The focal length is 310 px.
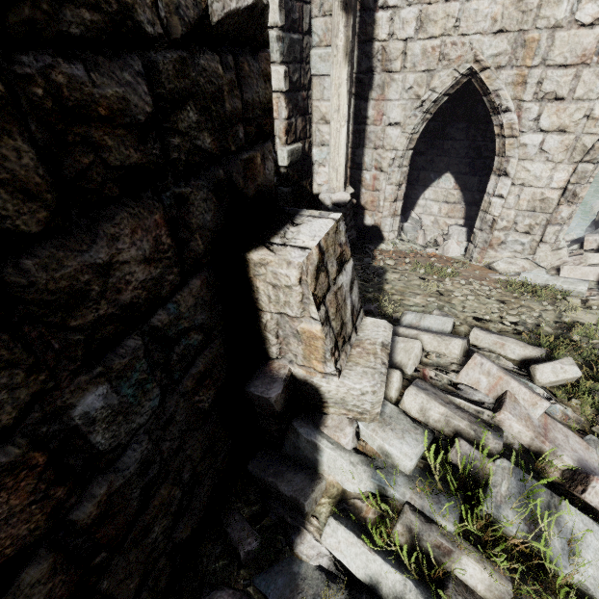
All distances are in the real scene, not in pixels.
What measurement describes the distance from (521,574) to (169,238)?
273cm

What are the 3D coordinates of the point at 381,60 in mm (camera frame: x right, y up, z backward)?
(1426, 4151, -5307)

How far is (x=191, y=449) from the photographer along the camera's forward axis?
1.91 m

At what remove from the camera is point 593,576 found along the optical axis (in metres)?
1.75

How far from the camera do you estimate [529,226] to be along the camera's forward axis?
5588 mm

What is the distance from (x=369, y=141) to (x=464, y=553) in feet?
20.8

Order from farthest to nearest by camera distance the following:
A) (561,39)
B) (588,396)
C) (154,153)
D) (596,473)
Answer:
(561,39) → (588,396) → (596,473) → (154,153)

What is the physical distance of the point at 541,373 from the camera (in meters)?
2.92

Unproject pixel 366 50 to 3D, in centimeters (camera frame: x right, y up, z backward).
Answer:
(117, 435, -534)

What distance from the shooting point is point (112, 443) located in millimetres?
1311

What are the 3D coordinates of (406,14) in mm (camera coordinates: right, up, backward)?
(1698, 4506, -4840)

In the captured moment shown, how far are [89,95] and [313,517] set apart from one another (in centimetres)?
265

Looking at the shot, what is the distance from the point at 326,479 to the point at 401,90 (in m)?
6.11

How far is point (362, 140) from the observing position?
6.16m

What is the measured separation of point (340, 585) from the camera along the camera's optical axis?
1.88 meters

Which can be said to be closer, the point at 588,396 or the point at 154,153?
the point at 154,153

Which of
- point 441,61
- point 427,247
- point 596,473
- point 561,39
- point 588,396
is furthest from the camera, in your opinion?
point 427,247

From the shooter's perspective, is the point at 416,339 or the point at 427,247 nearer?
the point at 416,339

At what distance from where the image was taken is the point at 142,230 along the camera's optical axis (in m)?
1.24

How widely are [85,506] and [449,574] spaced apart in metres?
1.96

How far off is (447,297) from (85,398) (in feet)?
14.8

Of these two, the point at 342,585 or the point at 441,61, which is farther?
the point at 441,61

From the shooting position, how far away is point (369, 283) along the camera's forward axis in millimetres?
4982
